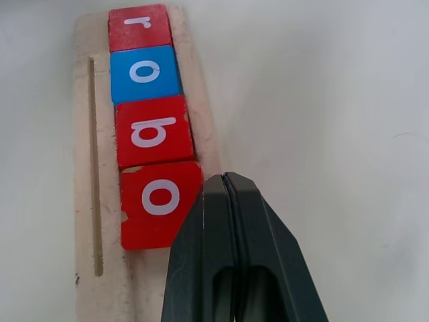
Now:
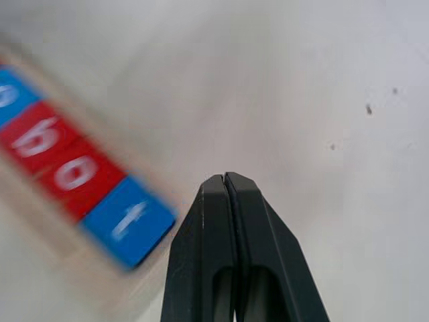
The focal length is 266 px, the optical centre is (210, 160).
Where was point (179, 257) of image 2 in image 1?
on the gripper
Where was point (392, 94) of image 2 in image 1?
out of view
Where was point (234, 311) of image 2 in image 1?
on the gripper
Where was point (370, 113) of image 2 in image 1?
out of view
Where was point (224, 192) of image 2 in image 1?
on the gripper
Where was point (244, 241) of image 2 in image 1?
on the gripper
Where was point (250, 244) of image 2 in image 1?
on the gripper
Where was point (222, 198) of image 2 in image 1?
on the gripper
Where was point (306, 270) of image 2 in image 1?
on the gripper
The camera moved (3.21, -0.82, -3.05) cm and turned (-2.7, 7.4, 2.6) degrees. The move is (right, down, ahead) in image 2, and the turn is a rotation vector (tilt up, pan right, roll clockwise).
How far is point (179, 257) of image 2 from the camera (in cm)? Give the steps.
Same point in image 1: it moves with the camera, so can't triangulate
Depth ≈ 6.7 cm
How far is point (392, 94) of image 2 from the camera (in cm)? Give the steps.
Same point in image 1: out of view, so can't triangulate
Depth ≈ 19.3 cm
